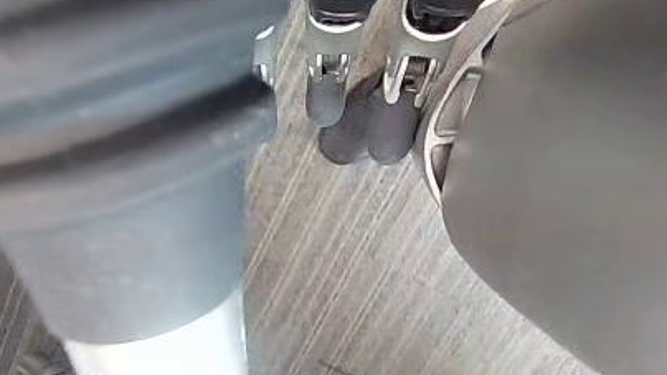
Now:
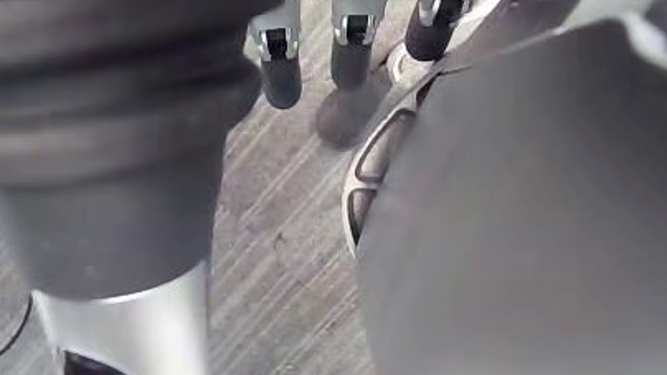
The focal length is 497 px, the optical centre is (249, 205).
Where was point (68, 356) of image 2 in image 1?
on the gripper
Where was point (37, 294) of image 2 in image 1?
on the gripper
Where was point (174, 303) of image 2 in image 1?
on the gripper
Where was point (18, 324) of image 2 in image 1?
out of view
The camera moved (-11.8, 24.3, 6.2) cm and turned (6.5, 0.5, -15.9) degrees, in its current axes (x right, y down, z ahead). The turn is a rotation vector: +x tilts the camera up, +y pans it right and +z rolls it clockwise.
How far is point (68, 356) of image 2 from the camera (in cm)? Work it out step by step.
Same point in image 1: it moves with the camera, so can't triangulate
Estimated depth ≈ 6.5 cm
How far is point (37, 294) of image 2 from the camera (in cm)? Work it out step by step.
Same point in image 1: it moves with the camera, so can't triangulate
Estimated depth ≈ 6.1 cm
